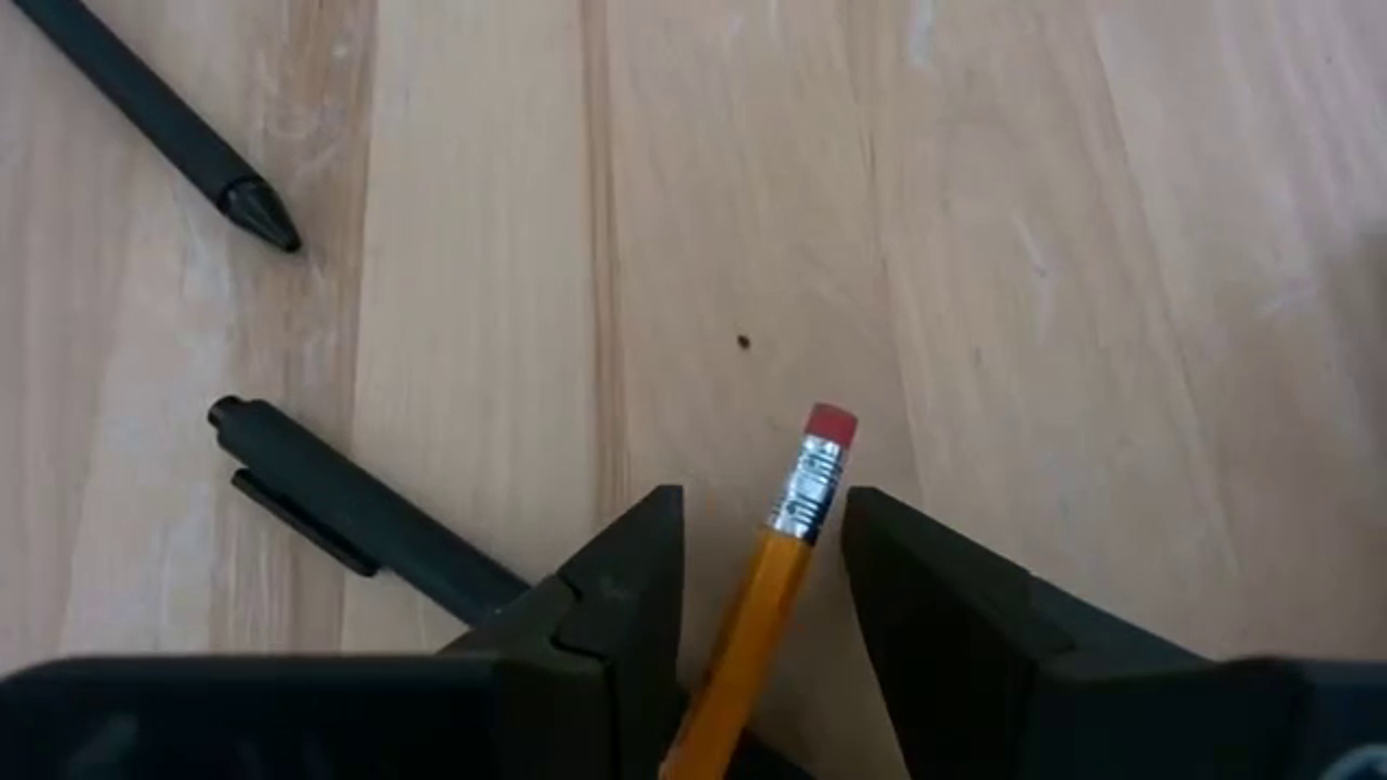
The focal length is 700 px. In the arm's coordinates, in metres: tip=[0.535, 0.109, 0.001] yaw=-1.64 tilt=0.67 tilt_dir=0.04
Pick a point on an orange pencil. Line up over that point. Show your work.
Orange pencil: at (774, 551)
Going straight down, the gripper lands at: (764, 511)
Gap right in the picture ≈ 0.001 m
Gap up in the picture ≈ -0.007 m
Picture right, in the arm's axes = (cos(yaw), sin(yaw)) = (cos(-1.64), sin(-1.64)) = (-0.069, -0.998)
Picture up, in the arm's axes = (-sin(yaw), cos(yaw)) = (0.998, -0.069)
Move = gap right · picture right + gap up · picture up = 0.001 · (-0.069, -0.998) + (-0.007) · (0.998, -0.069) = (-0.007, -0.001) m
New position = tip + move = (0.535, 0.109) + (-0.007, -0.001) = (0.528, 0.108) m
Length of the move = √((-0.007)² + (-0.001)²) = 0.007 m
Lined up already (within 0.02 m)? 0.007 < 0.02, so yes
